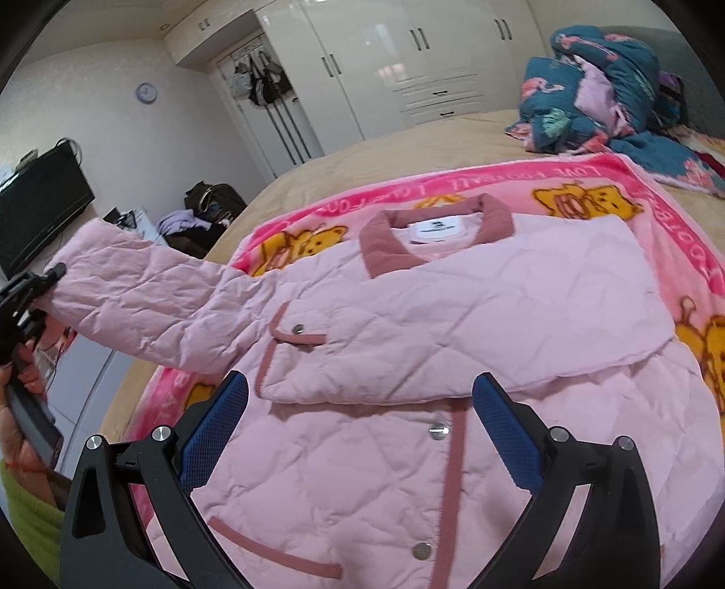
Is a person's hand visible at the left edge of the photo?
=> Yes, part of a hand is visible at the left edge.
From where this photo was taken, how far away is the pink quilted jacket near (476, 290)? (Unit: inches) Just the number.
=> 9.7
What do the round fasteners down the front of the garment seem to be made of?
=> Shiny silver metal
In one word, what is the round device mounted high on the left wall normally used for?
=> Timekeeping
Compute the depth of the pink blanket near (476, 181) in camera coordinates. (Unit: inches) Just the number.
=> 20.8
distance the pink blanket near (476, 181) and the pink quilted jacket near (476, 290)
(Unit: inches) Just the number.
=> 15.7
